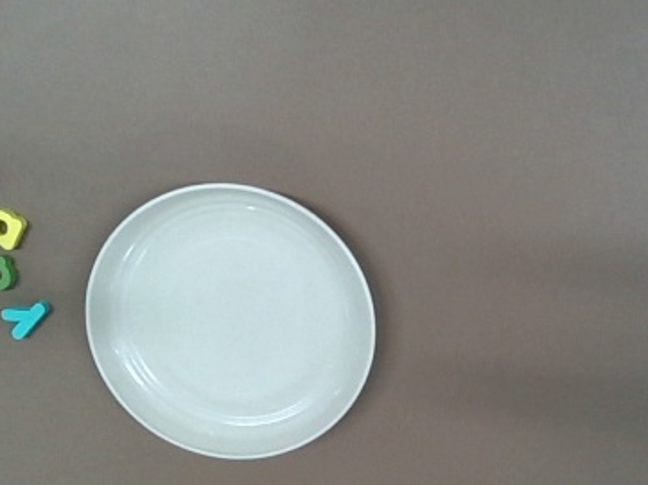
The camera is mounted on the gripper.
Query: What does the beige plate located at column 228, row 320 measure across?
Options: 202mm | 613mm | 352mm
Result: 202mm
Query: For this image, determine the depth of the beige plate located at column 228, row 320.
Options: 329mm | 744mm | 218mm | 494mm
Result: 494mm
